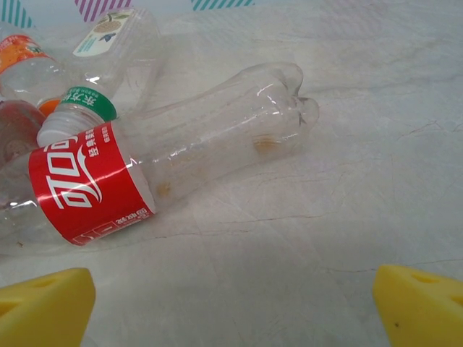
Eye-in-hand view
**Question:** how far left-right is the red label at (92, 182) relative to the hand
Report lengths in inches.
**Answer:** left: 2.7 inches

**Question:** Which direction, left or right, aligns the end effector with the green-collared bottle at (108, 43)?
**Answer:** left

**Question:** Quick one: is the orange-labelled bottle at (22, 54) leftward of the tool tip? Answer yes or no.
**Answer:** yes

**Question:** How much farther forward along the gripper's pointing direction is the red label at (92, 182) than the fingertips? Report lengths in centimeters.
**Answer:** 5.7 centimeters

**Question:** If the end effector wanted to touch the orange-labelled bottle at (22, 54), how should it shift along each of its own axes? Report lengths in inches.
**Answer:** left: 7.3 inches / up: 2.3 inches / forward: 8.0 inches

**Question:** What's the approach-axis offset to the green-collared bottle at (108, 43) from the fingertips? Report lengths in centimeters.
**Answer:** 18.1 centimeters

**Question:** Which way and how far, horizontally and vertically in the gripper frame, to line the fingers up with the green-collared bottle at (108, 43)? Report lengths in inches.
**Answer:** left: 3.9 inches / up: 2.6 inches

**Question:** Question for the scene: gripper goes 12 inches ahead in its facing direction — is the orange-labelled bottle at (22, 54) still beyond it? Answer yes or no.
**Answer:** no

